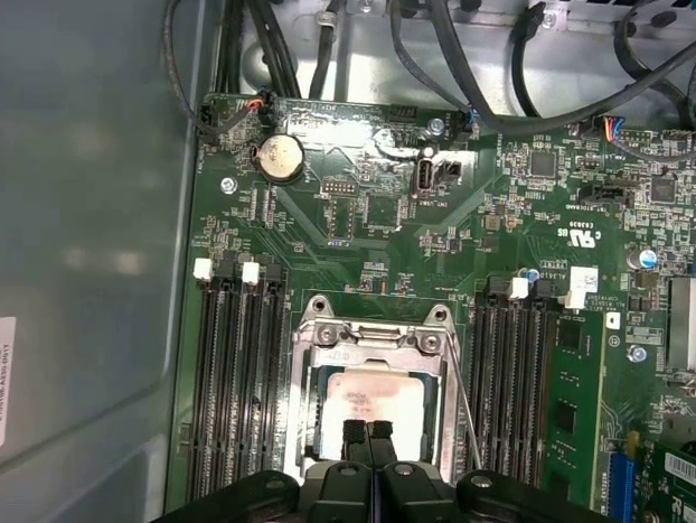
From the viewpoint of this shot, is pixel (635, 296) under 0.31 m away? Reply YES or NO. YES.
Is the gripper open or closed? The gripper is closed, or very nearly so.
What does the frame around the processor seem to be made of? Shiny metal
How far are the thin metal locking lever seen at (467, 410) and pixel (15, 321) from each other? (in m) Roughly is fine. Straight line: 0.17 m.
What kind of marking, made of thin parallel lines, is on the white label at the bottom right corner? Barcode
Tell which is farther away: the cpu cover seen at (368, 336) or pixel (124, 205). My answer is the cpu cover seen at (368, 336).
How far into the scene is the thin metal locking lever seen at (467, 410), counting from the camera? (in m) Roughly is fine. The thin metal locking lever seen at (467, 410) sits about 0.20 m away.
